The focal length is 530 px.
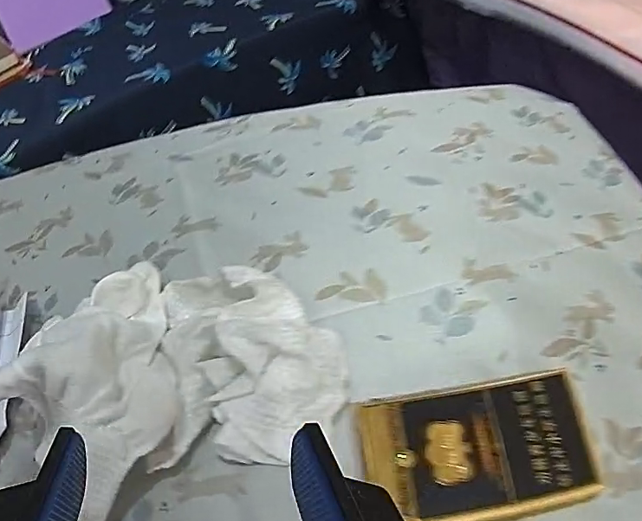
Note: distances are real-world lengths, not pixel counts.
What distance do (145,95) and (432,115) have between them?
0.312m

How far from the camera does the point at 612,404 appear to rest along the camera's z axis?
20.8cm

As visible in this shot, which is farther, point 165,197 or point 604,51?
point 604,51

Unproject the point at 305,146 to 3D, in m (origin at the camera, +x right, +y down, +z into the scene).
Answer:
(-0.008, -0.075, 0.351)

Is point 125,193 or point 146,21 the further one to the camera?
point 146,21

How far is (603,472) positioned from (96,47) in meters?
0.705

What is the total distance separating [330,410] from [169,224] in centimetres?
16.0

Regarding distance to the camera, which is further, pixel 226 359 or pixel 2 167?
pixel 2 167

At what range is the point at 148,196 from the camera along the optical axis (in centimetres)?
33.4

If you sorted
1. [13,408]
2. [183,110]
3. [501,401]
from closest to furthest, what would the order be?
[501,401] < [13,408] < [183,110]

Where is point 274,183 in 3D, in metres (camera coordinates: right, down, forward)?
(-0.028, -0.047, 0.326)

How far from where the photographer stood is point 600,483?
0.573 ft

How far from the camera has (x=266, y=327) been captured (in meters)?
0.212

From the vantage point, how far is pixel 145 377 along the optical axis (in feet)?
0.653

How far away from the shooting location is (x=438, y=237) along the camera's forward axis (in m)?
0.283

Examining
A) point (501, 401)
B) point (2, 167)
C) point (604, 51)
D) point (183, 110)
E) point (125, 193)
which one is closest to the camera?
point (501, 401)

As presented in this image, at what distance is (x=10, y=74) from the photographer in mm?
596

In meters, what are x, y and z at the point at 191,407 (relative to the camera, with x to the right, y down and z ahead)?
(-0.051, 0.059, 0.207)

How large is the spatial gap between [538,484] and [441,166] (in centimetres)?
20.2

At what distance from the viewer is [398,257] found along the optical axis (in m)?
0.276

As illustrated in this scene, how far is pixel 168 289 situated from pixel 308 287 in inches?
2.71

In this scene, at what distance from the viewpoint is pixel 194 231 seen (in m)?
0.304

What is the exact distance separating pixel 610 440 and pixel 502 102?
26.4 centimetres
